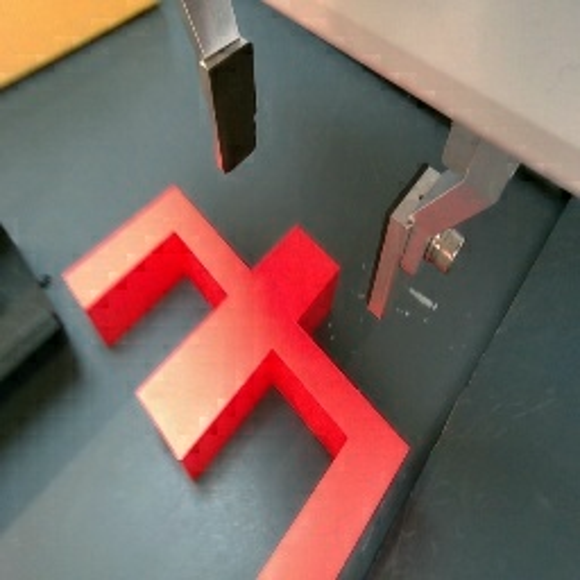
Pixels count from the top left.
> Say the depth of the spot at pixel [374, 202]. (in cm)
24.0 centimeters
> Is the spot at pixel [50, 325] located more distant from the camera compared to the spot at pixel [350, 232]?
no
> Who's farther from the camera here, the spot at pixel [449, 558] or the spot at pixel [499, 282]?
the spot at pixel [499, 282]
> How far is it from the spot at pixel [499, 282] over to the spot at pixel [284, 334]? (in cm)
14.5 centimeters
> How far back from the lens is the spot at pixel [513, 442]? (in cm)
14.5 centimeters
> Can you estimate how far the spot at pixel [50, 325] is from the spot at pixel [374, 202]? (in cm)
19.4 centimeters
